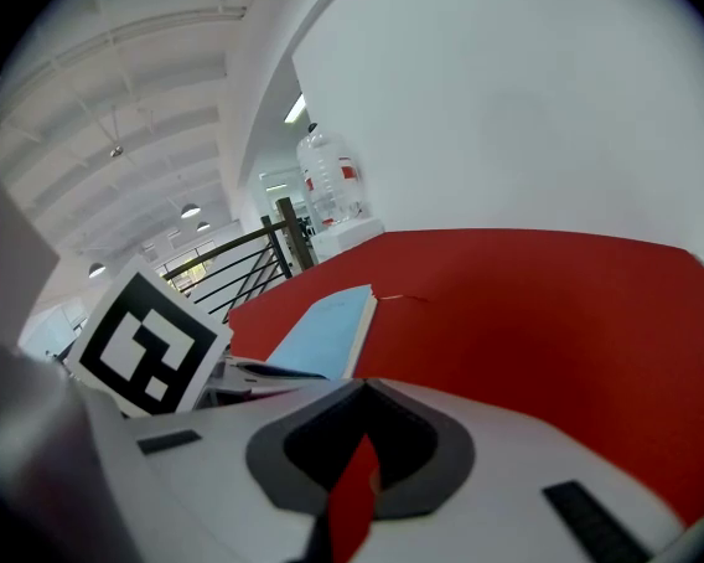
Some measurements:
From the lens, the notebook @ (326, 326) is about 306 millimetres away.
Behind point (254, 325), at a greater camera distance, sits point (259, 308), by 99 millimetres.
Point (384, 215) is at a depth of 895 millimetres.
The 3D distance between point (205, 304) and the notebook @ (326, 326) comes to 2722 millimetres.
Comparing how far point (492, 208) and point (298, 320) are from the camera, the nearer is point (298, 320).
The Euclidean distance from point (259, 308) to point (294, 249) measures 1985 millimetres.
